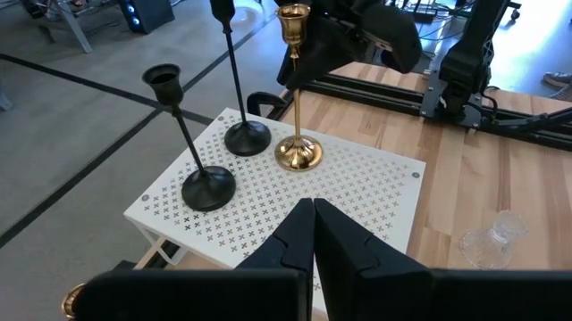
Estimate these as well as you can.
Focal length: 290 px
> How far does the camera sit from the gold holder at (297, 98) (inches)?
13.4 in.
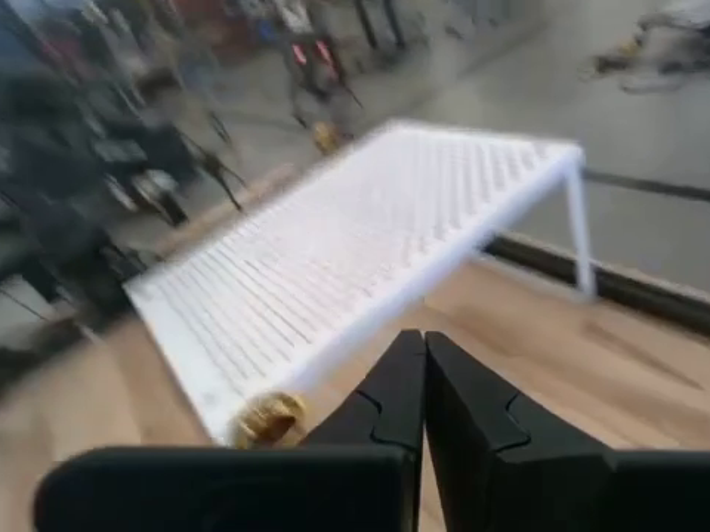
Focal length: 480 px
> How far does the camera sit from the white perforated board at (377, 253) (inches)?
13.2 in.
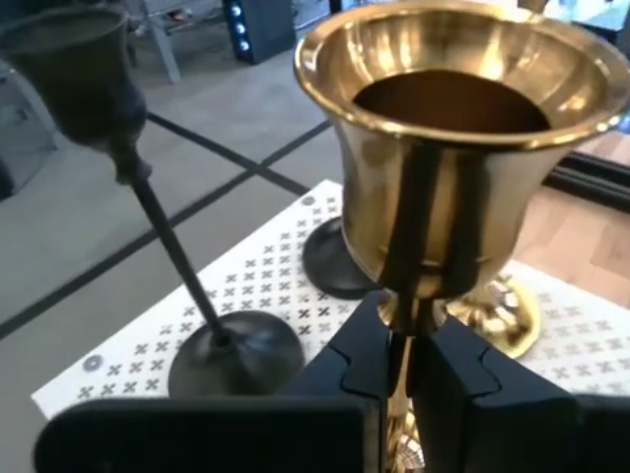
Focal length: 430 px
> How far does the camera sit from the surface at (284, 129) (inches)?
101.7 in.
